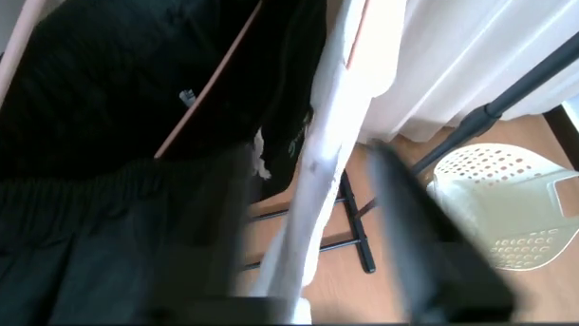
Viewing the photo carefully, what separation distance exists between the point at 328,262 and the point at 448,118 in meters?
0.663

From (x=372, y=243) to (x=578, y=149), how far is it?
0.901 m

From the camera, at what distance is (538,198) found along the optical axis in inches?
38.07

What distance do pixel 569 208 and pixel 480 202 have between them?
1.181 ft

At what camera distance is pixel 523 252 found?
0.910 meters

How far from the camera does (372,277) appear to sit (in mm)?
1109

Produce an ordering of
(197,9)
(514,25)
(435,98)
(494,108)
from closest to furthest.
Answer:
(197,9), (494,108), (514,25), (435,98)

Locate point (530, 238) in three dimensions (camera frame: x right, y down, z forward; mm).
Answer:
(729, 228, 937)

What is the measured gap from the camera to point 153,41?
0.202m

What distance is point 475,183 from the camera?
1.170m

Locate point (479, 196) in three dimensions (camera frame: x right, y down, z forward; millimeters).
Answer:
(710, 124, 1157)

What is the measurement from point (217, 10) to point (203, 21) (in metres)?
0.015

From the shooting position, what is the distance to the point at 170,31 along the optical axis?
20.9 cm

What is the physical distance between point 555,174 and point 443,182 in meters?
0.330

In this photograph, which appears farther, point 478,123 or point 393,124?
point 393,124

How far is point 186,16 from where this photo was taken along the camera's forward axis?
0.699 ft

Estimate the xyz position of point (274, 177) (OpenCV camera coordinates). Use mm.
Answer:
(-23, 21, 463)

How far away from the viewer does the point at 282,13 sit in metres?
0.243

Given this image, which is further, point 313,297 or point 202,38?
point 313,297

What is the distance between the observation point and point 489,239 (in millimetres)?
1074

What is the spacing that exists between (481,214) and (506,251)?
0.183m

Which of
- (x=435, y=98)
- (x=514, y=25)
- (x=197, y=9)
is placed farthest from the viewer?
(x=435, y=98)

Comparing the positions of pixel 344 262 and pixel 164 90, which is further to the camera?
pixel 344 262
